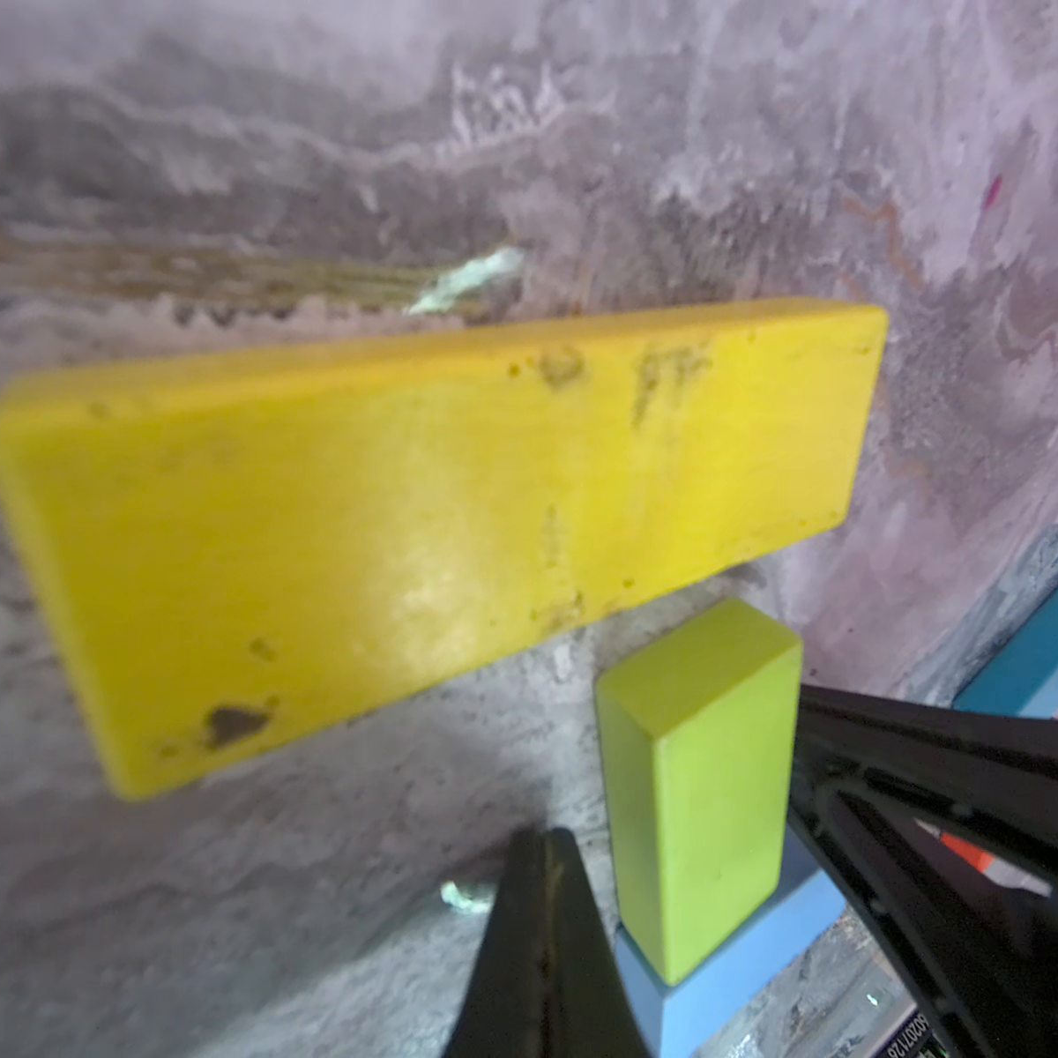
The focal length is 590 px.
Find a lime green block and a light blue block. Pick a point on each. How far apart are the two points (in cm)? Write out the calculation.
Lime green block: pixel (701, 699), depth ≈ 8.4 cm
Light blue block: pixel (1024, 685), depth ≈ 18.1 cm
Offset in the image plane ≈ 12.6 cm
Depth offset = 18.1 - 8.4 = 9.7 cm
Straight-line distance = √(offset in the image plane² + depth offset²) = √(12.6² + 9.7²) = 15.9 cm
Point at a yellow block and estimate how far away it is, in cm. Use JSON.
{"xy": [301, 526], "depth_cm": 4.5}
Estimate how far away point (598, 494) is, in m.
0.06
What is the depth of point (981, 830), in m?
0.09
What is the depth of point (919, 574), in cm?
14.0
